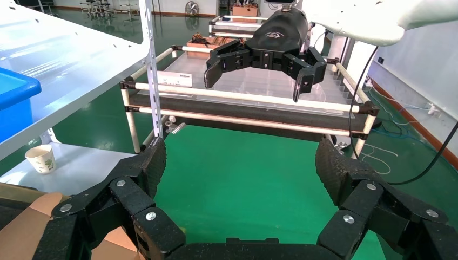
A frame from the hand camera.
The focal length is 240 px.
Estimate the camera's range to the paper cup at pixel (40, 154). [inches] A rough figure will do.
Approx. 30 inches
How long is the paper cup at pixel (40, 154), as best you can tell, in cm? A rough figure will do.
Approx. 9 centimeters
